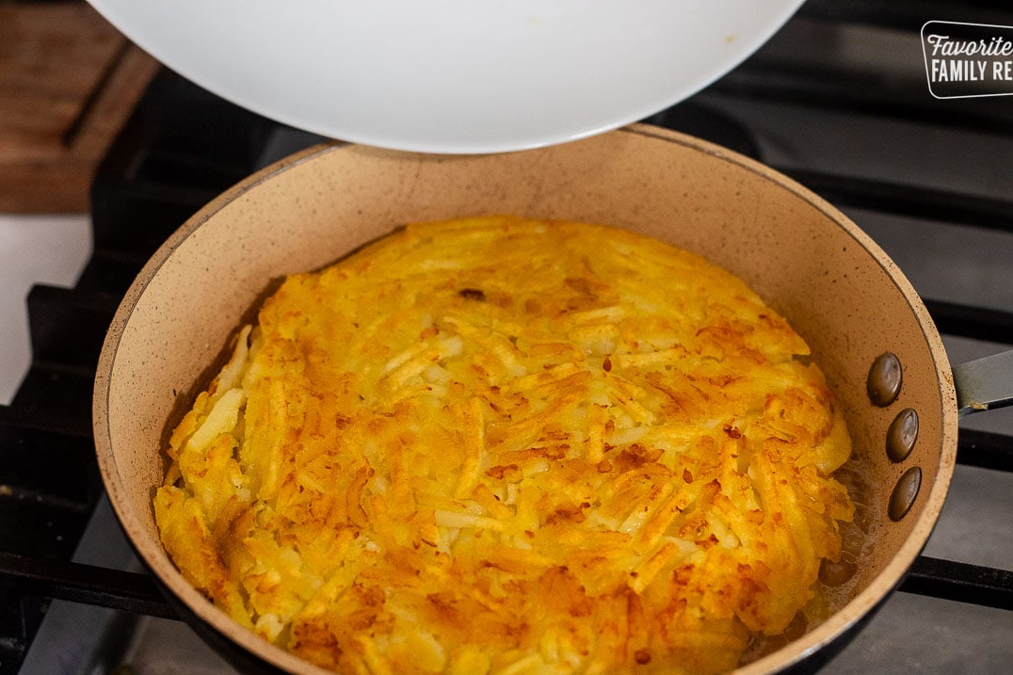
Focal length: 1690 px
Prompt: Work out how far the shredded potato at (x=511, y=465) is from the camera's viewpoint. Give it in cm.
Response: It's 51.1 cm away.

